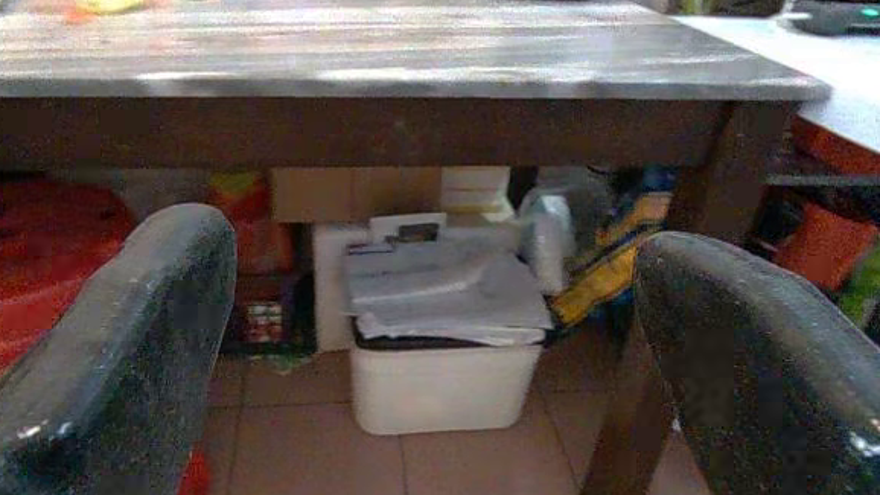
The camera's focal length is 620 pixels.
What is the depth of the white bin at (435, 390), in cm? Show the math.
Physical size ≈ 28.3 cm
Edge pixels: (353, 390), (527, 390)
Apparent size = 527 - 353 = 174 px
Depth = focal length · physical size / apparent size = 620 · 28.3 / 174 = 100.8 cm
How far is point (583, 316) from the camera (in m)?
1.12
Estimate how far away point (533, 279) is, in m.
1.04
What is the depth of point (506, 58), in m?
0.57
